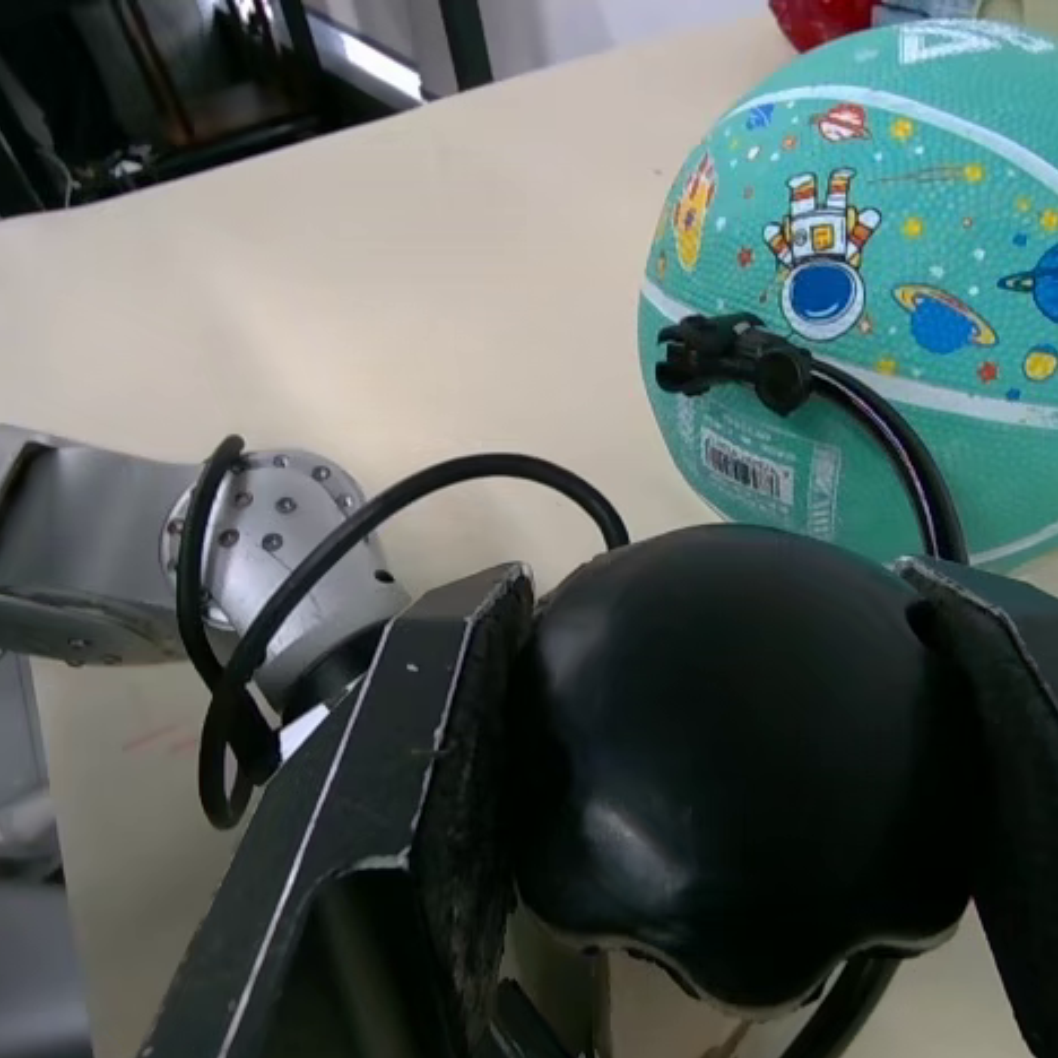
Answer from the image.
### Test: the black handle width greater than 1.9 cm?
Yes

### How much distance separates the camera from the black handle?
Approx. 7.1 cm

